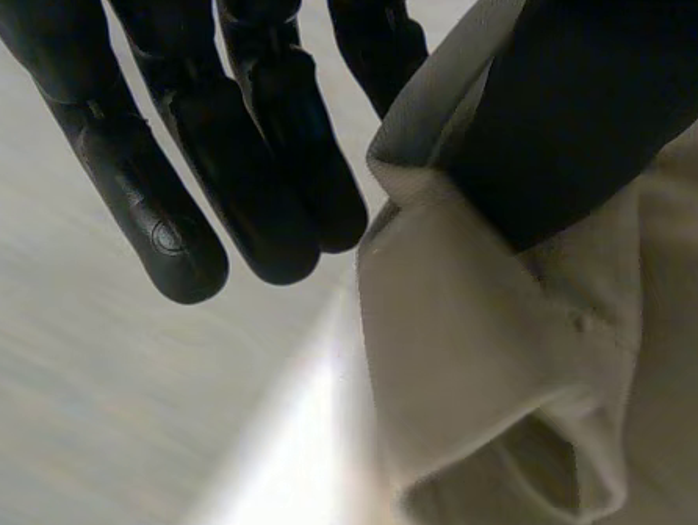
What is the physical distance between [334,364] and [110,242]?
23.8 centimetres

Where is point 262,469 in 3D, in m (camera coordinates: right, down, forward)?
(-0.076, 0.182, 0.532)

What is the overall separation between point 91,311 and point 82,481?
161mm

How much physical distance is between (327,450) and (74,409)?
0.845 feet

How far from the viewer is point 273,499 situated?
0.478m

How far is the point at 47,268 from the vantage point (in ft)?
1.805

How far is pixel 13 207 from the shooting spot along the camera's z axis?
21.22 inches

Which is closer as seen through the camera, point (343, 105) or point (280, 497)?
point (280, 497)

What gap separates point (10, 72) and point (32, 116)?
41mm

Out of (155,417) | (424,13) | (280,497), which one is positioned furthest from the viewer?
(424,13)

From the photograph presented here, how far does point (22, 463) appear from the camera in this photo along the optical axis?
21.29 inches

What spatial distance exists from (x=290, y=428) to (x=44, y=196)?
0.303 m

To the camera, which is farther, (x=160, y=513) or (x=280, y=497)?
(x=160, y=513)

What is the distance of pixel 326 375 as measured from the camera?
555mm

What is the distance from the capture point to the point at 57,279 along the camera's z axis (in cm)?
55.3

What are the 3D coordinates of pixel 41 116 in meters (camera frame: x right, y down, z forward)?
(-0.275, -0.130, 0.549)

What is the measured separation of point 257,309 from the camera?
0.629 m

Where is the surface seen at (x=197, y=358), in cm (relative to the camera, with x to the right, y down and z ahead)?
(-15.0, 9.5, 60.4)

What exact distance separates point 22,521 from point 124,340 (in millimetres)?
184

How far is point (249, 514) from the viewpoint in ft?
1.623

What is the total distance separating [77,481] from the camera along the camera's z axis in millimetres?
559

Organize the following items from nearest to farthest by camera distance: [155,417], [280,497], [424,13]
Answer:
[280,497], [155,417], [424,13]

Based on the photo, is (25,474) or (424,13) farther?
(424,13)
